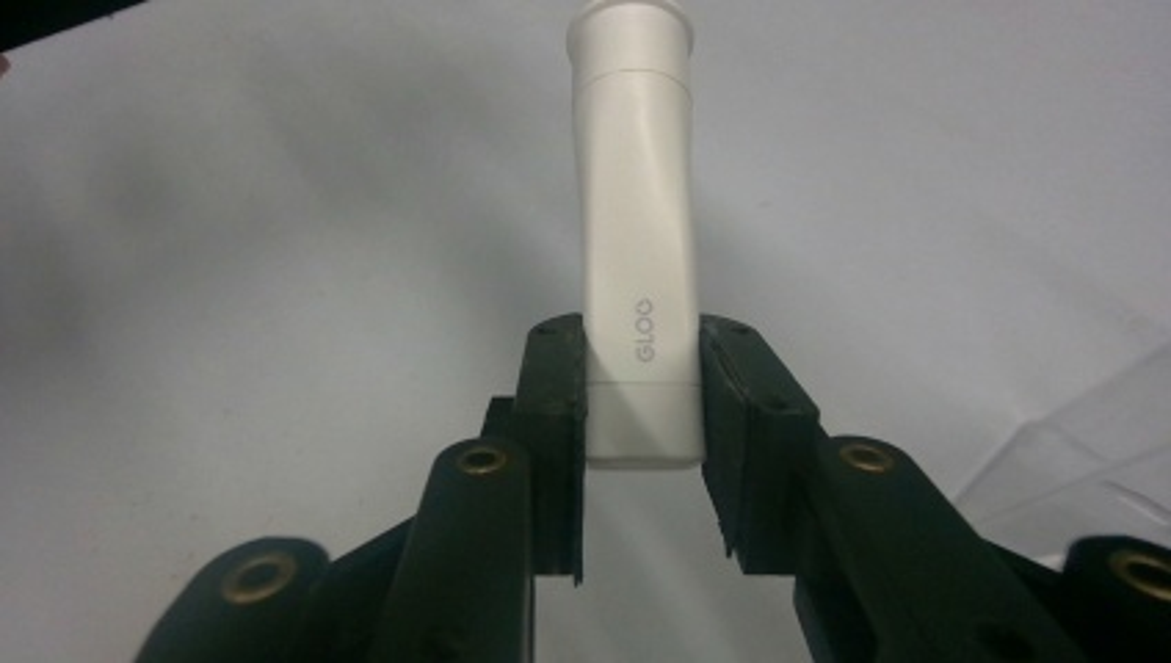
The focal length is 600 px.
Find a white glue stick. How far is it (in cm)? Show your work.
Location: (636, 236)
Edge pixels: (583, 236), (691, 233)
Apparent span = √((691 - 583)² + (236 - 233)²) = 108 px
Actual span ≈ 1.6 cm
Distance = focal length · actual span / apparent span = 600 · 1.6 / 108 = 8.9 cm
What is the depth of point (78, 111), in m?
0.23
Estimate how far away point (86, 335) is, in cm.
18.0
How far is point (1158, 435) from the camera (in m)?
0.15
